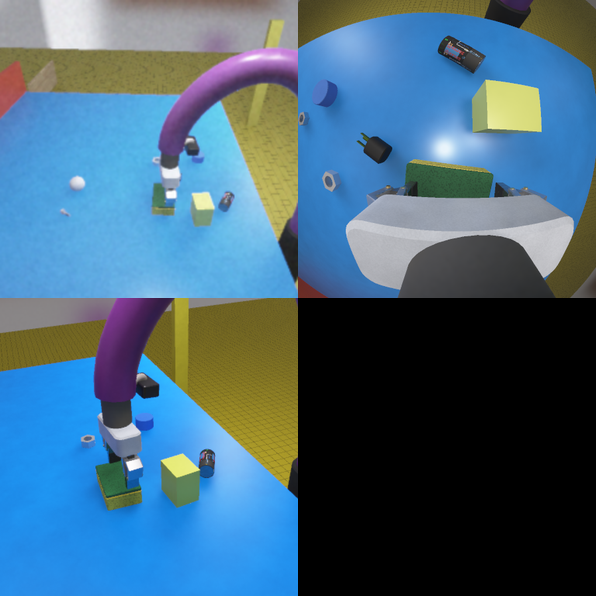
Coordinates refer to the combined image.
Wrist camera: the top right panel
Is it a move to the right to line the TCP up with the nut at (x=328, y=181)? Reply YES or NO. Answer: NO
In tool terms, how much left/right and up/down until the tool tip points at the sponge at (x=448, y=180)? Answer in mm. Answer in a sentence. Answer: To line the gripper up with the sponge at (x=448, y=180), it should move 9 millimeters to the left and 12 millimeters up.
Tool frame: the cylinder at (x=325, y=92)'s up/down offset from the tool axis? Answer in mm. Answer in a sentence. Answer: In the gripper frame, the vertical correction needed to align with the cylinder at (x=325, y=92) is 141 millimeters up.
Do we move right or left to line up with the cylinder at (x=325, y=92)? Tell me briefly. Answer: Measured against the claw, the cylinder at (x=325, y=92) lies left.
how far ahead of the gripper tips is the sponge at (x=448, y=180) along its axis
Answer in mm. Answer in a sentence. Answer: Along where the gripper points, the separation between its tips and the sponge at (x=448, y=180) is 10 millimeters.
Determine the axial distance between the fingertips and the cylinder at (x=325, y=92). Answer in mm. Answer in a sentence. Answer: Projected onto the approach axis, the distance from the fingertips to the cylinder at (x=325, y=92) comes to 11 millimeters.
